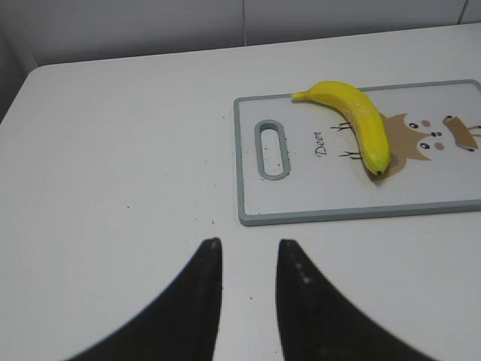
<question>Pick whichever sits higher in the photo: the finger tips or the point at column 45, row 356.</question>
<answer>the finger tips</answer>
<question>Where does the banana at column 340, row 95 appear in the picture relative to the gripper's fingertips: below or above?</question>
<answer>above</answer>
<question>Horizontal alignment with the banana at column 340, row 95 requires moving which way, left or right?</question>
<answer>right</answer>
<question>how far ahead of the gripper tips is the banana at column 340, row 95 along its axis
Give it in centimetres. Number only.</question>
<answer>40.1</answer>
